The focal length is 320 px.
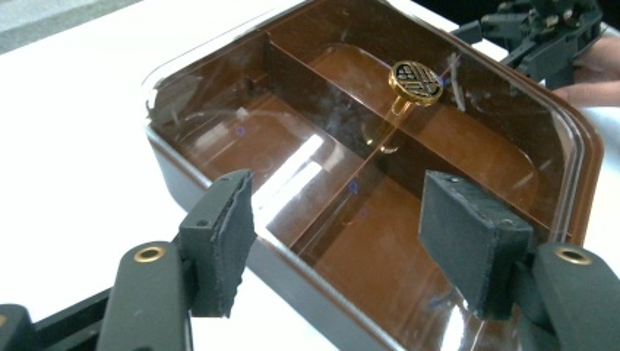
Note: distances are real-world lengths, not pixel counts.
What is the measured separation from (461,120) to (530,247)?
26.6 cm

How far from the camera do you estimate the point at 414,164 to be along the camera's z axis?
0.240 metres

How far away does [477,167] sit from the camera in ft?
0.911

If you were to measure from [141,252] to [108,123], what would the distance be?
219mm

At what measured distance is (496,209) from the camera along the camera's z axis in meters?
0.077

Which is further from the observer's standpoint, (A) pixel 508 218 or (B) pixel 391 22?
(B) pixel 391 22

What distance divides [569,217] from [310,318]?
174 mm

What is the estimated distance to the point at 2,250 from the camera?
0.184 m

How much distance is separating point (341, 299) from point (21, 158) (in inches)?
9.20

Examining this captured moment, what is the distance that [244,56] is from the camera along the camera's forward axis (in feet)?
0.801

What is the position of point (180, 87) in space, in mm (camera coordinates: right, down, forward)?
(-87, -59, 212)

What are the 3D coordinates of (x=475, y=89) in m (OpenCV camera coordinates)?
(0.154, -0.080, 0.293)

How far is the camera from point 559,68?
278 millimetres

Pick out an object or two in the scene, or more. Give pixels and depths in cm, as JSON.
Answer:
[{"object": "small gold knob", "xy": [416, 81], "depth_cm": 19.5}, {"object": "lid", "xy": [307, 139], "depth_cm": 26.3}]

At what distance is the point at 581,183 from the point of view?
0.216 meters

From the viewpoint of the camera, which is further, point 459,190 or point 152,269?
point 459,190

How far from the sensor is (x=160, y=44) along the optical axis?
11.69 inches
